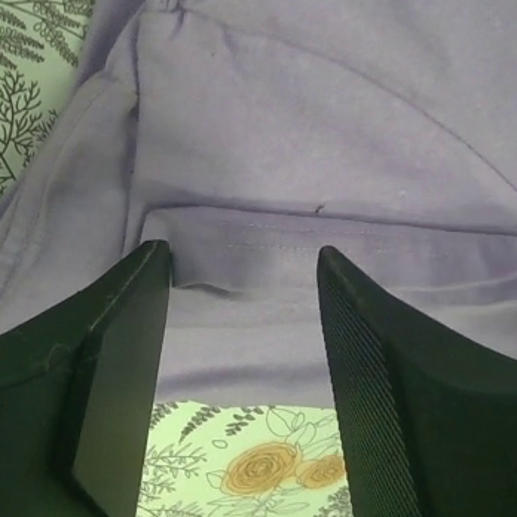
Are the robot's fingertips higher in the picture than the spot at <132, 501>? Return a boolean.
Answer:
true
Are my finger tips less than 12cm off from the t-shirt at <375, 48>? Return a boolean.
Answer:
true
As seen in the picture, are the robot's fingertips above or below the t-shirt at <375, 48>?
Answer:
below
